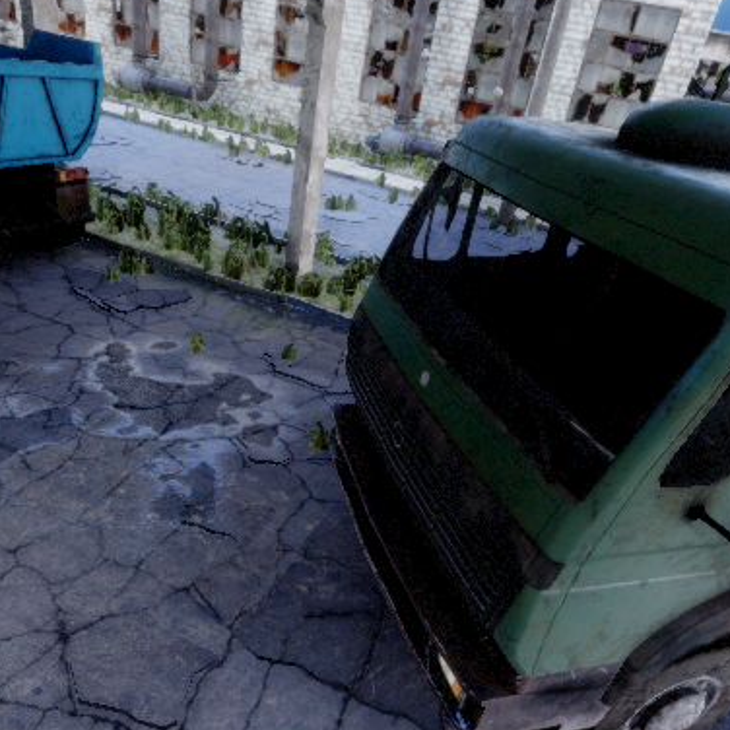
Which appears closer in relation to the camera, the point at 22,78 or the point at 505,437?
the point at 505,437

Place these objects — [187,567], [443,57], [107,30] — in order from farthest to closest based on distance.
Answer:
1. [107,30]
2. [443,57]
3. [187,567]

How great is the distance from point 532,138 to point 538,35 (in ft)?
144

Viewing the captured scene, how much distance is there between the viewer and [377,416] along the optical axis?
4.21 metres

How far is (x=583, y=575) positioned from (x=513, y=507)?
417mm

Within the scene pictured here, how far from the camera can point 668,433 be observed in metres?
2.35

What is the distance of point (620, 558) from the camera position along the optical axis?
265 centimetres

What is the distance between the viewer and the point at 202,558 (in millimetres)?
5211

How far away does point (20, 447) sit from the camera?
6.16 metres

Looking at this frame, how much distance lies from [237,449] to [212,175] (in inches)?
554

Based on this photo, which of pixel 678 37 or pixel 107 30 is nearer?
pixel 678 37

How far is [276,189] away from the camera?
18.8 meters

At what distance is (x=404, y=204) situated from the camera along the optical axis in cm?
2005

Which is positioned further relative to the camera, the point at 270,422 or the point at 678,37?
the point at 678,37

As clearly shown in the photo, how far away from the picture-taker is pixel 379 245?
50.1 ft

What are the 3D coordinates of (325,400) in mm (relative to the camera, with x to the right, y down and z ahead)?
(-513, 509, 8048)

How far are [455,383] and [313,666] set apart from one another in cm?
245

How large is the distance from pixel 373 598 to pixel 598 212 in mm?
3486

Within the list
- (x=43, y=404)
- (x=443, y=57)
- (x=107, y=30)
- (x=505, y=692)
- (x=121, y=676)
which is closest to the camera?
(x=505, y=692)

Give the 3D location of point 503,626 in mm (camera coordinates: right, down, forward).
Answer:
(648, 1226, 2767)

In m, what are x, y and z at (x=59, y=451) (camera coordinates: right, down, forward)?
(-3.08, 0.90, 6.21)

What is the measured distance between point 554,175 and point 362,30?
2810 centimetres

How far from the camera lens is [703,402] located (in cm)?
232
